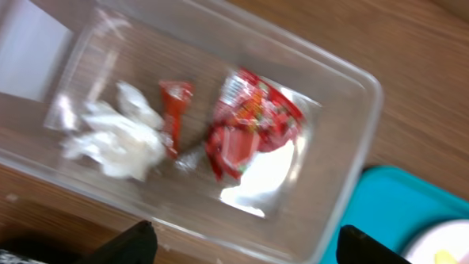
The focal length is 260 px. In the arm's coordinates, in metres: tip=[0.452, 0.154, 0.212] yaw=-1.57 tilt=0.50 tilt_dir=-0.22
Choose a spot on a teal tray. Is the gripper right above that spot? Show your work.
Teal tray: at (398, 205)
Spot straight below the gripper: (224, 176)
Offset right in the image ≈ 0.226 m
Offset up in the image ≈ -0.038 m
Image right, in the arm's axes = (cos(yaw), sin(yaw)) = (cos(-1.57), sin(-1.57)) = (0.001, -1.000)
Image up, in the arm's axes = (-sin(yaw), cos(yaw)) = (1.000, 0.001)
Move = offset right × image right + offset up × image up = 0.226 × (0.001, -1.000) + (-0.038) × (1.000, 0.001) = (-0.038, -0.226) m
Target = tip + move = (0.452, 0.154) + (-0.038, -0.226) = (0.414, -0.072) m
Length of the move = √((-0.038)² + (-0.226)²) = 0.229 m
Lined up (within 0.02 m)? 0.229 ≥ 0.02, so no
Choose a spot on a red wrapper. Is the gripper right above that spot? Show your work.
Red wrapper: at (177, 89)
Spot straight below the gripper: (224, 176)
Offset right in the image ≈ -0.055 m
Offset up in the image ≈ 0.098 m
Image right, in the arm's axes = (cos(yaw), sin(yaw)) = (cos(-1.57), sin(-1.57)) = (0.001, -1.000)
Image up, in the arm's axes = (-sin(yaw), cos(yaw)) = (1.000, 0.001)
Move = offset right × image right + offset up × image up = -0.055 × (0.001, -1.000) + 0.098 × (1.000, 0.001) = (0.098, 0.055) m
Target = tip + move = (0.452, 0.154) + (0.098, 0.055) = (0.550, 0.209) m
Length of the move = √(0.098² + 0.055²) = 0.112 m
Lined up (within 0.02 m)? 0.112 ≥ 0.02, so no
